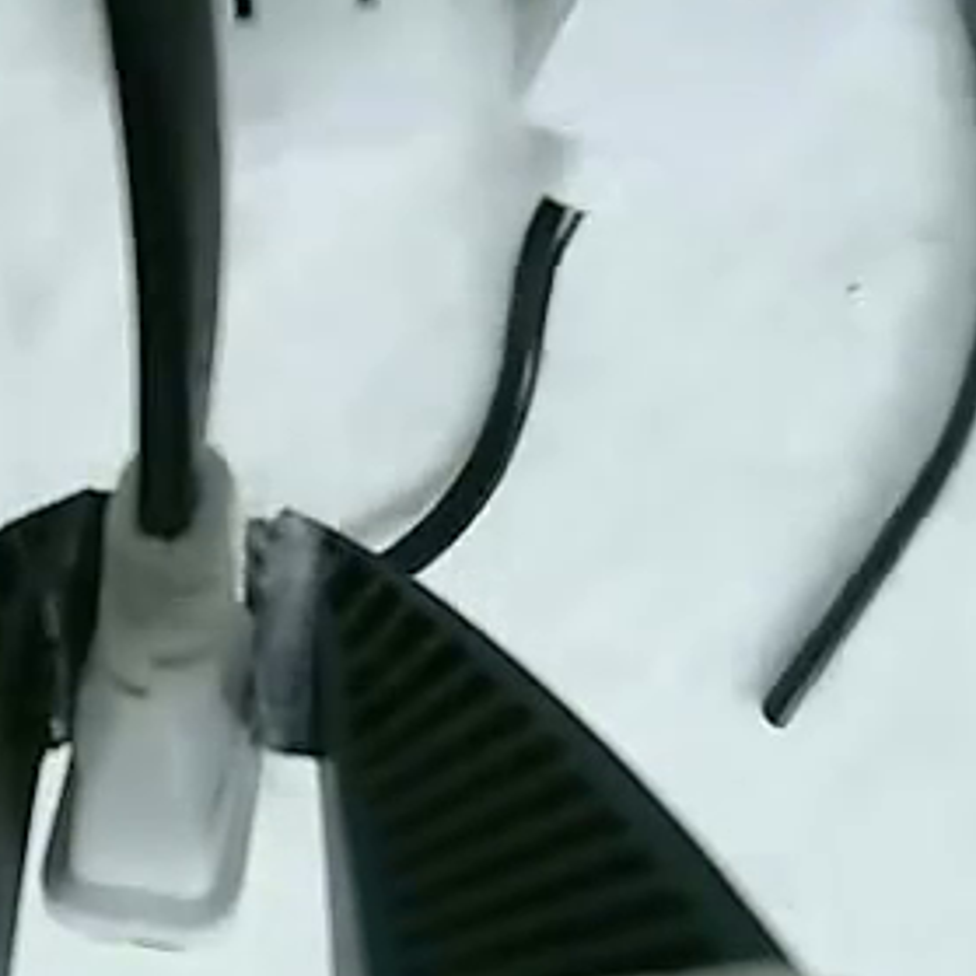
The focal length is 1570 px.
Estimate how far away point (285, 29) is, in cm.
15.2
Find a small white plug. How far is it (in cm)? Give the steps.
Pixel: (162, 788)
Opposite edges: (80, 682), (252, 712)
Size in the image = sqrt((252 - 80)**2 + (712 - 682)**2) = 175 px
Actual size ~ 1.3 cm
Depth = focal length * actual size / size in the image = 1570 * 1.3 / 175 = 11.7 cm
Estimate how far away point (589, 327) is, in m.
0.191
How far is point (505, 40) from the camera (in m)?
0.175
